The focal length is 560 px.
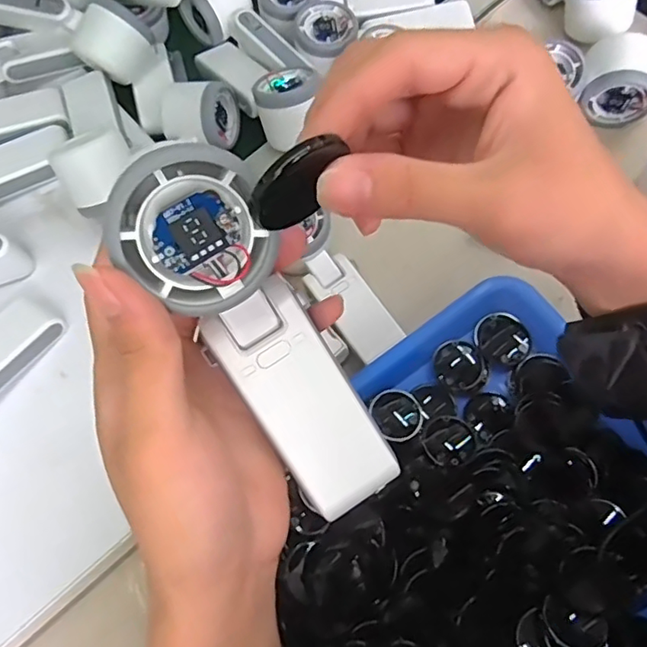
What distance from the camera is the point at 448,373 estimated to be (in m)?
0.457

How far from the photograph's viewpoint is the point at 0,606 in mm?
416

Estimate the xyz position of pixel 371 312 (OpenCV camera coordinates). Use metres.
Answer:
(0.037, -0.008, 0.428)

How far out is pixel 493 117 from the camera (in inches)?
7.43

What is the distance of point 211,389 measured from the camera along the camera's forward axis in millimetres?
238

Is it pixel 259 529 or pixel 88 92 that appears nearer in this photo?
pixel 259 529

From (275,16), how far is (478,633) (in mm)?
523

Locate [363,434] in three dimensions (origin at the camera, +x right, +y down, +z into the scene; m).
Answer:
(0.017, 0.048, 0.240)

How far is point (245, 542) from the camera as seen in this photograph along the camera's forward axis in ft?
0.687

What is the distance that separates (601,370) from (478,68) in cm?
13.3

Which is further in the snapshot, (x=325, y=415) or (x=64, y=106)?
(x=64, y=106)

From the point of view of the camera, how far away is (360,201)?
0.599 ft

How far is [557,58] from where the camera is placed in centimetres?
45.0

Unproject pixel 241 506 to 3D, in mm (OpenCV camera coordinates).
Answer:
(-30, 68, 210)

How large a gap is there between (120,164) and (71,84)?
0.122 m

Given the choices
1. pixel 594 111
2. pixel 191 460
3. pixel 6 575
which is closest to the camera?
pixel 191 460

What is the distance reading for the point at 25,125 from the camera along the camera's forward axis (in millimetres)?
502

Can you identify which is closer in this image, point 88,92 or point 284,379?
point 284,379

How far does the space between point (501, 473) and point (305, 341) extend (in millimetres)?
217

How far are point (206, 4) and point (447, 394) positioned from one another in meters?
0.416

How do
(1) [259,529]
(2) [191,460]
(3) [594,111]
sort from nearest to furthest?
1. (2) [191,460]
2. (1) [259,529]
3. (3) [594,111]

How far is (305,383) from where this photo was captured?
9.19 inches
